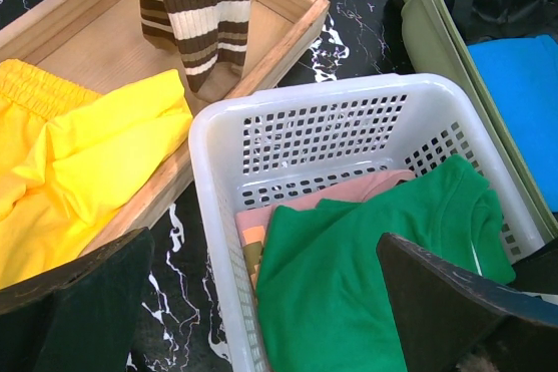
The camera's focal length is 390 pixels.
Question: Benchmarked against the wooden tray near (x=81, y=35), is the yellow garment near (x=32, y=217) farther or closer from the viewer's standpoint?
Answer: Closer.

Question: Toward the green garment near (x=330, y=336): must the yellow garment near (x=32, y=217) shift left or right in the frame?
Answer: Right.

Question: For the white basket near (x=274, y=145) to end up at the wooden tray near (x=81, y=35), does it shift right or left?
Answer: Left.

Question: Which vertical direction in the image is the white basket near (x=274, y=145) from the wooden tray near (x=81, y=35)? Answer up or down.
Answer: Down.

